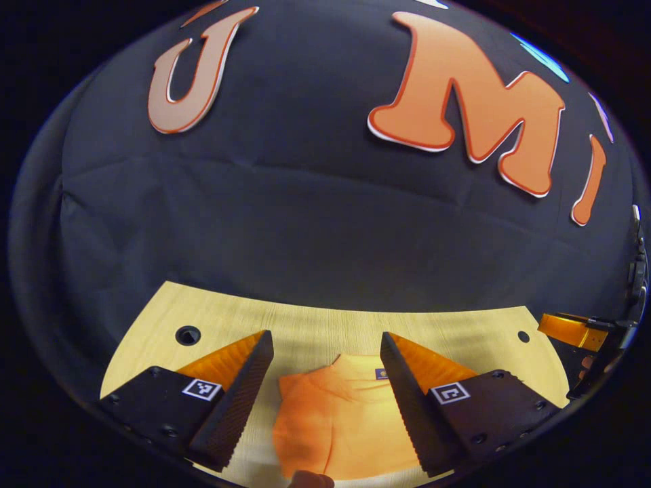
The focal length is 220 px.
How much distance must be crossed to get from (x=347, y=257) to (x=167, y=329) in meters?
0.413

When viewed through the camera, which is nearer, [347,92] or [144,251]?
[347,92]

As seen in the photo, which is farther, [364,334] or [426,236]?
[364,334]

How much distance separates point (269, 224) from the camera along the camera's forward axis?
1.092 ft

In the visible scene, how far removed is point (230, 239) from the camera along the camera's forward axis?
1.150 feet

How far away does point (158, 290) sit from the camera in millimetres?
415

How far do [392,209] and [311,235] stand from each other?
0.134 metres

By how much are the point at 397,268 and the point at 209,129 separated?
0.411 meters

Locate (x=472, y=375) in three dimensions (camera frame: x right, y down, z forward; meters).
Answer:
(0.071, 0.072, 0.067)

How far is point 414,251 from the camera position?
0.359m

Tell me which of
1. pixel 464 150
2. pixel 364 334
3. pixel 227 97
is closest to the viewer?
pixel 227 97

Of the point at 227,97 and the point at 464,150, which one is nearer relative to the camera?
the point at 227,97

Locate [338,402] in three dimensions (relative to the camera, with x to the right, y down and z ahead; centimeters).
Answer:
(1.8, 28.7, 25.8)

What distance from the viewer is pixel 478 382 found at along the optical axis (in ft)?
0.181

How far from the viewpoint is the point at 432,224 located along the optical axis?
325 millimetres

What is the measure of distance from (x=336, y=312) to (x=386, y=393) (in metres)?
0.234

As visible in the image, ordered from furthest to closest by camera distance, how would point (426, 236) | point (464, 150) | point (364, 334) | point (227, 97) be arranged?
point (364, 334), point (426, 236), point (464, 150), point (227, 97)

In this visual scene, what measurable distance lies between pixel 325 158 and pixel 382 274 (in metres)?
0.253

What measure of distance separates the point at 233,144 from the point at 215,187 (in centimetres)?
8.2

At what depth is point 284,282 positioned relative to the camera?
16.19 inches

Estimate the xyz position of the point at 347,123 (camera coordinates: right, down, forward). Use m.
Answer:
(0.028, -0.177, 0.240)

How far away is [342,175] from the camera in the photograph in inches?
11.22

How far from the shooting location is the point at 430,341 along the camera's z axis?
394 millimetres
